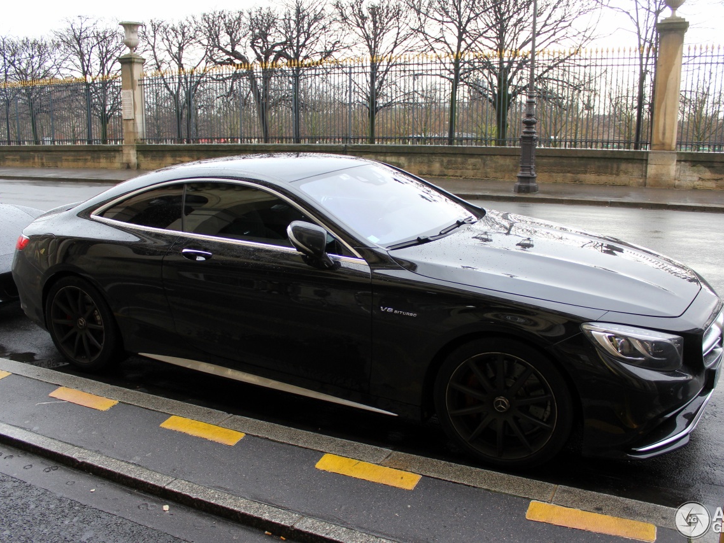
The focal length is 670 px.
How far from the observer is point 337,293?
11.4 feet

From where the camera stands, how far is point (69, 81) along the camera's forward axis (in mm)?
26035

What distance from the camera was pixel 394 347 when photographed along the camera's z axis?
3.33 metres

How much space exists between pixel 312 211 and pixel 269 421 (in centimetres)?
125

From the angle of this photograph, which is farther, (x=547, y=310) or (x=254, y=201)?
(x=254, y=201)

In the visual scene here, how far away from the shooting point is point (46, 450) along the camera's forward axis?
3422 millimetres

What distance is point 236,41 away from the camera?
142ft

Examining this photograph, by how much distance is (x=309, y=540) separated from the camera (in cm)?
270

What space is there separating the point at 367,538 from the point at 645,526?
3.68ft

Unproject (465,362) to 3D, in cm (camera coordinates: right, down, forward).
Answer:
(49, 43, 316)

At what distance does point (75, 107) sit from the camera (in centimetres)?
2552

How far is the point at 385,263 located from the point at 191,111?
2101 cm

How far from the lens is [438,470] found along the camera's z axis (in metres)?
3.16

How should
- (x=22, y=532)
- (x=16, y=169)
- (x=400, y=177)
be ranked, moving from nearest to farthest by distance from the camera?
(x=22, y=532) → (x=400, y=177) → (x=16, y=169)

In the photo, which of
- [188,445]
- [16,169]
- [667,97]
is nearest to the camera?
[188,445]

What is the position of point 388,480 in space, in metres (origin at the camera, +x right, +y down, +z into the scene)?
(0.12, 0.97, 3.08)

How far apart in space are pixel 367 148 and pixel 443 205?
15.9 meters

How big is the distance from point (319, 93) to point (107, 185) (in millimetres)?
7004

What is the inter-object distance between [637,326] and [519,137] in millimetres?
15854

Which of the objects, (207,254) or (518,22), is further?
(518,22)

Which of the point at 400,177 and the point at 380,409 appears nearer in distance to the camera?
the point at 380,409

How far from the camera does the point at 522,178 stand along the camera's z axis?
16.0 meters

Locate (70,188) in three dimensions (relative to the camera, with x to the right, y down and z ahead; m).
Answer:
(-8.26, -2.37, 18.87)
